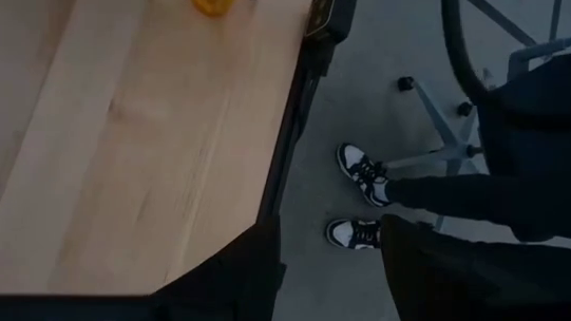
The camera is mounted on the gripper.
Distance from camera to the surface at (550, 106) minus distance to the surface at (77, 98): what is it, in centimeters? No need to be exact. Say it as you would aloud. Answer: Sixty-six centimetres
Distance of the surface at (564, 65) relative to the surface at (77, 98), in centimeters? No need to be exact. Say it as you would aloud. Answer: One hundred nineteen centimetres
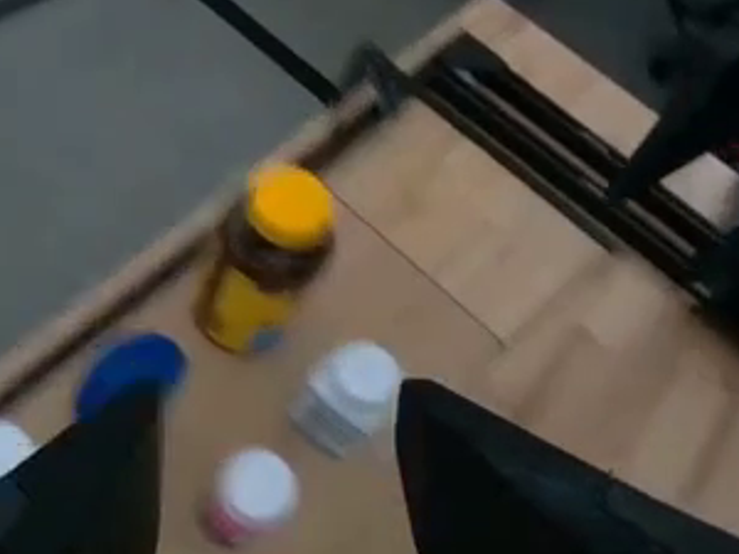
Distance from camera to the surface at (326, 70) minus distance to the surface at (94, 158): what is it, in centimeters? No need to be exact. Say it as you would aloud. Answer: Thirty-nine centimetres
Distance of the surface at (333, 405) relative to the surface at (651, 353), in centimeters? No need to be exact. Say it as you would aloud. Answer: Thirty-seven centimetres
